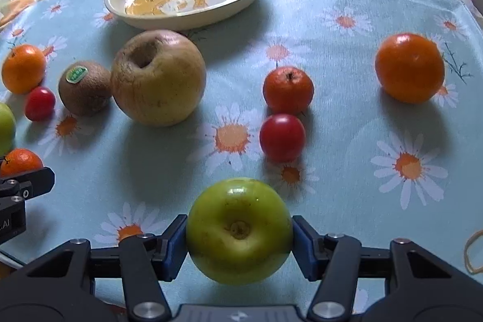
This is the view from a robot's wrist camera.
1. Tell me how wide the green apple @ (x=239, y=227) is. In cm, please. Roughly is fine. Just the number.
4
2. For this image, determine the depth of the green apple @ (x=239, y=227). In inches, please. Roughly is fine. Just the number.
4
